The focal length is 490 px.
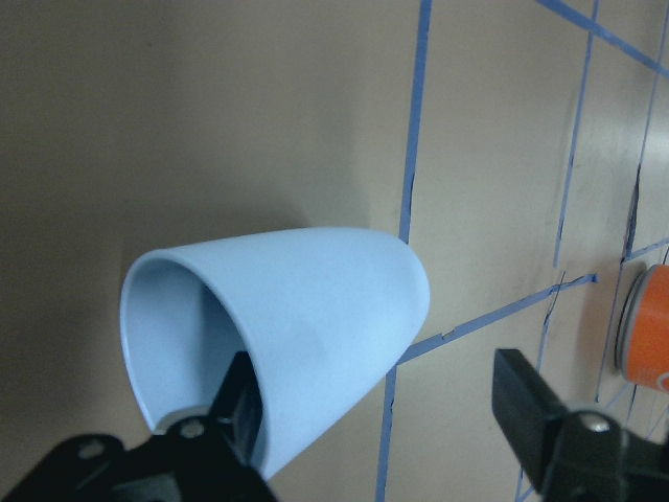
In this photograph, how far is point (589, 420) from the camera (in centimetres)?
10.6

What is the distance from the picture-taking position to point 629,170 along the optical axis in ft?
1.874

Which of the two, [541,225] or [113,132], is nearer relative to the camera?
[113,132]

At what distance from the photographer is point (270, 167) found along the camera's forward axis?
20.4cm

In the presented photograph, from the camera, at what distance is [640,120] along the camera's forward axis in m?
0.562

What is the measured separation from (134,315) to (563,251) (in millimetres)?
415

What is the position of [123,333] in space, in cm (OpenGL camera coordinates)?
(-7.5, -2.9, -16.7)

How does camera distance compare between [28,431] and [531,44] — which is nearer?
[28,431]

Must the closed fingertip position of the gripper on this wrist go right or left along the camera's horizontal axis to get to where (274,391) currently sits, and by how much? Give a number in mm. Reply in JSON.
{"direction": "left", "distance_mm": 29}

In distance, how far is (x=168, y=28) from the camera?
0.535 ft

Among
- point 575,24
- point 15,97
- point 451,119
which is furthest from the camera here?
point 575,24

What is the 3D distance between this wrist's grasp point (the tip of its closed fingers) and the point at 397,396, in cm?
16.3

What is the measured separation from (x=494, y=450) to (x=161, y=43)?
1.414ft

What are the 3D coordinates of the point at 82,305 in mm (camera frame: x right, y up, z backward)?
(-86, -19, -161)

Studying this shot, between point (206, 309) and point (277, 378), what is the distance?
0.069 m

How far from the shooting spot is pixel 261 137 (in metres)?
0.198

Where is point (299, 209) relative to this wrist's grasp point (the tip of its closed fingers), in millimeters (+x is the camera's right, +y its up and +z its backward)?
(-31, 57, -61)

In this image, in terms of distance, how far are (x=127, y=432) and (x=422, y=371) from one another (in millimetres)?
197

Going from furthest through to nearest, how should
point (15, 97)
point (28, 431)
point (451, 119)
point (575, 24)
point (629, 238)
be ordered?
point (629, 238) > point (575, 24) > point (451, 119) > point (28, 431) > point (15, 97)

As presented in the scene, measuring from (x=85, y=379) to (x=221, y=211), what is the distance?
0.076 m

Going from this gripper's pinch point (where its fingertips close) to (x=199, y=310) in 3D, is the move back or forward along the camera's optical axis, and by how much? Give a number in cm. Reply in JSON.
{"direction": "forward", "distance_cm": 2.4}

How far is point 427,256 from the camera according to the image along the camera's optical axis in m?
0.302

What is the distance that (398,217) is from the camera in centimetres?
27.4

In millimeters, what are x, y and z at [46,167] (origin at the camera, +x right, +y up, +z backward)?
(-89, 24, -146)

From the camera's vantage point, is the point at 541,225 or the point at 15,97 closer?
the point at 15,97

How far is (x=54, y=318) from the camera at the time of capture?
156 millimetres
